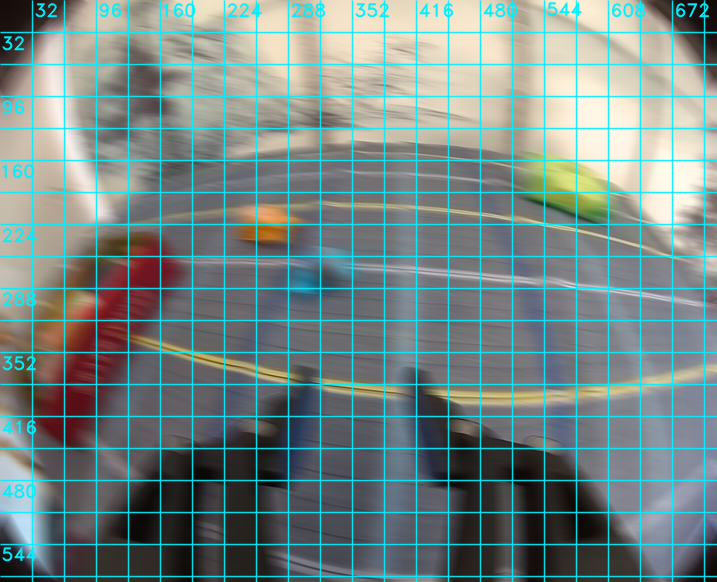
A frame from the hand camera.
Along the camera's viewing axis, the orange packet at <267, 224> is 0.252 m out.
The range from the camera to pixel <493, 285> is 0.211 m.
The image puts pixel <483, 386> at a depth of 0.154 m.
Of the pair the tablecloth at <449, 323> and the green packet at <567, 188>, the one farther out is the green packet.
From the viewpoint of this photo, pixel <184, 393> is 0.162 m away.
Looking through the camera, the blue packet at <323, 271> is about 0.202 m away.
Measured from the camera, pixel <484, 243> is 0.250 m away.
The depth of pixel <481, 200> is 0.312 m.
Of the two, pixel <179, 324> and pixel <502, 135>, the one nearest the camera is pixel <179, 324>.
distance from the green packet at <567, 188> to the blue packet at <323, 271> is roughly 0.341 m
